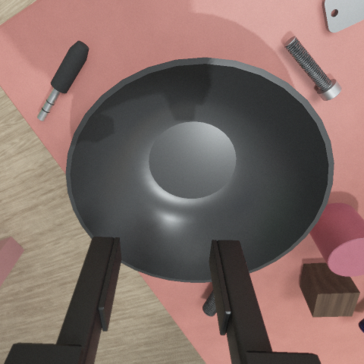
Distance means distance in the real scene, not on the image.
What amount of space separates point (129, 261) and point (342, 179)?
0.604 ft

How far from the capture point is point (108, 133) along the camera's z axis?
0.609 feet

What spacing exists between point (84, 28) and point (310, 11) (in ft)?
0.459

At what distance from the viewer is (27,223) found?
3.967 feet

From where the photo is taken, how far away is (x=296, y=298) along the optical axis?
31.4 centimetres

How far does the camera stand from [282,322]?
338 mm

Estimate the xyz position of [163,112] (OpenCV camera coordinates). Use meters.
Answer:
(-0.014, -0.050, 0.196)

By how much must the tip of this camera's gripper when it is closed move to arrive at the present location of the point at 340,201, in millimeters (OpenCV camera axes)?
(142, -15, 119)

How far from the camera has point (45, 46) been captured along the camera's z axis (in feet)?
0.587

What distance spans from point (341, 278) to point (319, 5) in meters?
0.227

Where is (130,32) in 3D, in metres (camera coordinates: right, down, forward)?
(-0.034, -0.097, 0.176)

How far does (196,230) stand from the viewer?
9.52 inches

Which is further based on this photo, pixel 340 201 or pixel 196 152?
pixel 340 201

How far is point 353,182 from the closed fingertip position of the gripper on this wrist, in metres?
0.184

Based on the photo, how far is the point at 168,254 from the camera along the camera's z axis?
0.764 feet

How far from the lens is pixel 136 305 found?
1515 mm

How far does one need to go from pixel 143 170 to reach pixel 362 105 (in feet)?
0.538

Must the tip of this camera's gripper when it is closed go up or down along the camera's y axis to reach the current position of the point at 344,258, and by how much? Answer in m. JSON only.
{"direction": "down", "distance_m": 0.027}

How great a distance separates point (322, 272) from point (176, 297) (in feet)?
0.503

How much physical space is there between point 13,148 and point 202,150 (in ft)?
3.426

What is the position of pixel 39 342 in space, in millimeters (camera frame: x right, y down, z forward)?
(-942, 1057, 1746)

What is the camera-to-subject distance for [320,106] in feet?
0.664
